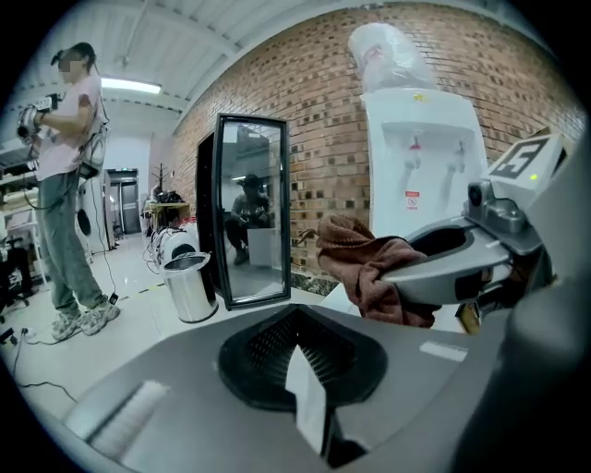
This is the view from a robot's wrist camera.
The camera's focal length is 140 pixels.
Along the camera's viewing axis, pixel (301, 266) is ninety-one centimetres out.
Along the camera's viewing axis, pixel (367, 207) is sixty-four centimetres out.
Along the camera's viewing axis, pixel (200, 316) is fifty-nine centimetres out.
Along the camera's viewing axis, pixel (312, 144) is seventy-three centimetres out.
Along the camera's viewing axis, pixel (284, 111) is seventy-seven centimetres out.
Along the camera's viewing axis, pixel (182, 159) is one hundred seventy-six centimetres out.
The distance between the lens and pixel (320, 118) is sixty-seven centimetres.
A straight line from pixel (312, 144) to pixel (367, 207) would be forty-eight centimetres long.
